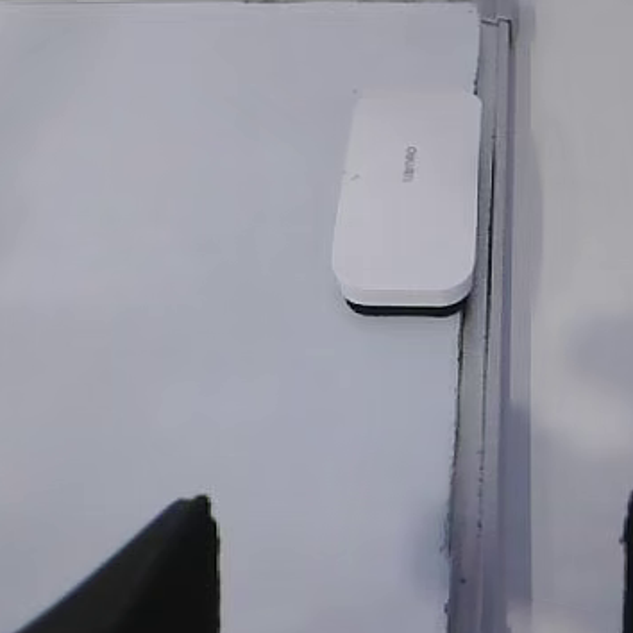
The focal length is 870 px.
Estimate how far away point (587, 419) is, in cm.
36.0
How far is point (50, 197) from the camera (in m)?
0.436
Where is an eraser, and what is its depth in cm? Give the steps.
Pixel: (412, 195)
Opposite edges: (338, 196), (478, 201)
Apparent size = sqrt((478 - 338)^2 + (201 - 196)^2) = 140 px
Physical size: about 6.2 cm
Distance = focal length * physical size / apparent size = 870 * 6.2 / 140 = 38.5 cm
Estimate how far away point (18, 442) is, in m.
0.353
